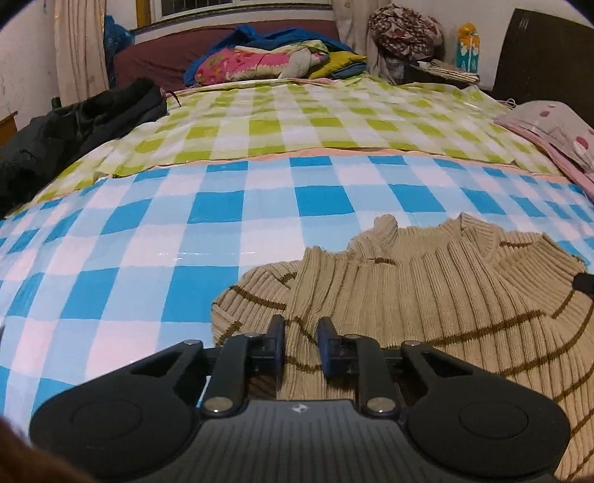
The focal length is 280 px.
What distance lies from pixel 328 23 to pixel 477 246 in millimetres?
1935

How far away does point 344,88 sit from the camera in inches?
29.41

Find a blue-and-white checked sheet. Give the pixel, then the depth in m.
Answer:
[222,207], 0.275 m

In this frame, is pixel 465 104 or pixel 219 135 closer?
pixel 219 135

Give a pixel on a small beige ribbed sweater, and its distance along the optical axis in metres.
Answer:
(445, 290), 0.154 metres

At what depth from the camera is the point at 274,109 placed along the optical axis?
539 millimetres

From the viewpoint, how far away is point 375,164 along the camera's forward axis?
0.349m

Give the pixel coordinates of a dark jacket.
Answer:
(74, 126)

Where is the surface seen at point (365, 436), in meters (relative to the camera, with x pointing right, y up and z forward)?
(0.014, -0.038, 0.049)

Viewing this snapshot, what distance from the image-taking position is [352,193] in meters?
0.299

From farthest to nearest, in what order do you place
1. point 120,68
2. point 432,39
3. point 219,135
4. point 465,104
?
point 120,68 > point 432,39 > point 465,104 > point 219,135

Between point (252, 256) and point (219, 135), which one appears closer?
point (252, 256)

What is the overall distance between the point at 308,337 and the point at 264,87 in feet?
2.917

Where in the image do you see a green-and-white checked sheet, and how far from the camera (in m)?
(297, 126), 0.446 m

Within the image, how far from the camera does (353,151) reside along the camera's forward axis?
0.378 metres

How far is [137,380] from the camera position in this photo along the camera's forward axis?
0.061 meters

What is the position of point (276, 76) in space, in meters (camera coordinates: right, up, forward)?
(-0.118, 0.929, 1.203)

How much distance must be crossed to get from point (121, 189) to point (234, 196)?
6.90 inches

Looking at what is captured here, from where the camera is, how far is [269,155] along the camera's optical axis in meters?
0.367

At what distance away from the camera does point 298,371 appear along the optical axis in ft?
0.422

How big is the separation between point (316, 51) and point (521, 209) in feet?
4.803
